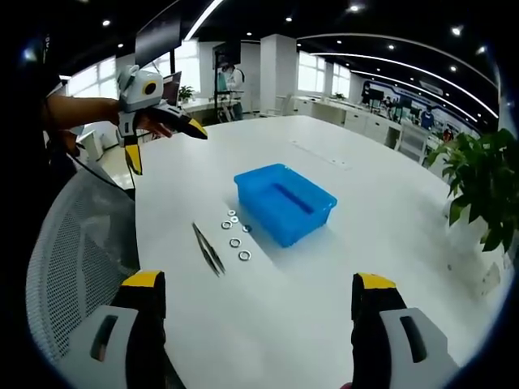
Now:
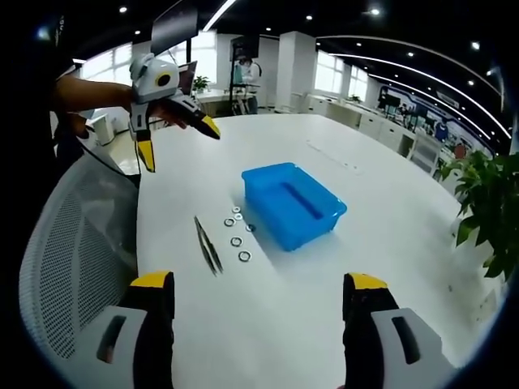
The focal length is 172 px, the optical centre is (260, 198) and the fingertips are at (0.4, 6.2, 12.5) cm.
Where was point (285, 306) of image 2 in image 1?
[288, 299]
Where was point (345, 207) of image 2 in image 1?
[335, 201]
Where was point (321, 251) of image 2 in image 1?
[317, 245]
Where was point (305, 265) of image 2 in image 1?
[303, 259]
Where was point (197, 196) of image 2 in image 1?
[192, 202]
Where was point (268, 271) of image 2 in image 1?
[268, 267]
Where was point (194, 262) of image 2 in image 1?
[195, 265]
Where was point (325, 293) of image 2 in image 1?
[325, 284]
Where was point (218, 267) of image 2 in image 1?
[220, 268]
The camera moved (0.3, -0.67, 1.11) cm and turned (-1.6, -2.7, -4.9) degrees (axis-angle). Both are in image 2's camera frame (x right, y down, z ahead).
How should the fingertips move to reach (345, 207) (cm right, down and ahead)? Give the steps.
Same point in image 1: (335, 201)
Lens distortion: small
Corrected for the turn = (335, 201) rotated by (1.6, 2.7, 4.9) degrees = (344, 203)
Disparity in y = 203 - 207 = -4 px, too small to triangulate
Depth ≈ 25.7 cm
Right of the camera ≈ 13.7 cm
Down from the camera ≈ 1.6 cm
From the fingertips = (right, down, depth) - fingertips = (13.7, 1.6, 25.7) - (0.4, 6.2, 12.5) = (13.3, -4.6, 13.2) cm
Is that point where the fingertips would close? no
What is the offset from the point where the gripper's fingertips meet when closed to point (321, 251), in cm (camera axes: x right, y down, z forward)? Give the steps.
Same point in image 1: (317, 245)
Lens distortion: small
Corrected for the turn = (317, 245) rotated by (1.6, 2.7, 4.9) degrees = (322, 246)
Disparity in y = 246 - 251 = -5 px, too small to triangulate
Depth ≈ 25.2 cm
Right of the camera ≈ 9.6 cm
Down from the camera ≈ 8.5 cm
From the fingertips = (right, down, depth) - fingertips = (9.6, 8.5, 25.2) - (0.4, 6.2, 12.5) = (9.2, 2.3, 12.7) cm
Is that point where the fingertips would close? no
